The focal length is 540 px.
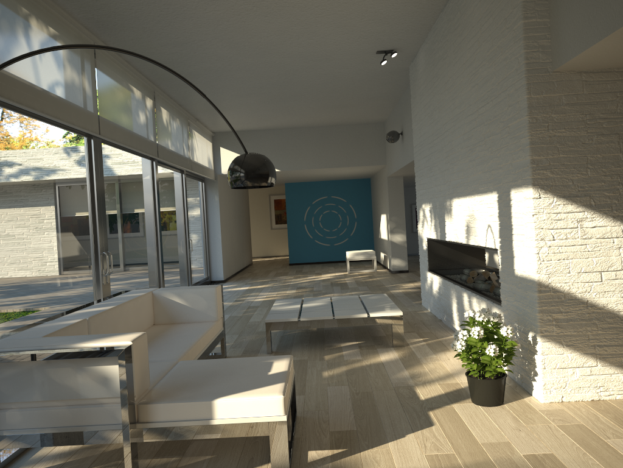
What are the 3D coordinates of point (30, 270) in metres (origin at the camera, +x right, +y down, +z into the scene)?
(-2.06, 0.32, 3.96)

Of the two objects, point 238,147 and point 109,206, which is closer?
point 109,206

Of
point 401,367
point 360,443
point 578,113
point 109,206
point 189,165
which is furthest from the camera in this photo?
point 189,165

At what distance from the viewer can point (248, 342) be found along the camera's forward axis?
5302 millimetres

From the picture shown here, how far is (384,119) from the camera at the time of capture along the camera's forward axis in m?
10.5

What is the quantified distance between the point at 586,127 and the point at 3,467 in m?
3.68

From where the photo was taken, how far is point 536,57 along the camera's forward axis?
125 inches

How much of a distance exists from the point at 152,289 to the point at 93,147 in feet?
5.05

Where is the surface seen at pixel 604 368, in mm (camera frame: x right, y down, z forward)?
(1735, 839, 3196)

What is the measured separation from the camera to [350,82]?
7.53m

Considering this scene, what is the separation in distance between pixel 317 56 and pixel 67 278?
3636 millimetres

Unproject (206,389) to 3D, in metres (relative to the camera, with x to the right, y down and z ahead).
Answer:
(-0.51, 0.79, 2.62)

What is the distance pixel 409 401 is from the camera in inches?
132

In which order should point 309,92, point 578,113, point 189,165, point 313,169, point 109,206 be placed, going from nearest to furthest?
point 578,113
point 109,206
point 309,92
point 189,165
point 313,169

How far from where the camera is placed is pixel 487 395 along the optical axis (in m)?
3.18

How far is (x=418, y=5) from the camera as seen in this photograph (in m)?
4.89

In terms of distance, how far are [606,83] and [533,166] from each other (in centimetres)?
65

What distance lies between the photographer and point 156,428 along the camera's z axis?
8.08 feet

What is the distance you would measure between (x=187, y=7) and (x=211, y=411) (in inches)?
140

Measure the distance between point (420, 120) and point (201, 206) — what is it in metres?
5.58

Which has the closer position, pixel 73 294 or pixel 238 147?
pixel 73 294

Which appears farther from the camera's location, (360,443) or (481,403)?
(481,403)

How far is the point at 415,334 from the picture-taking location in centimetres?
525
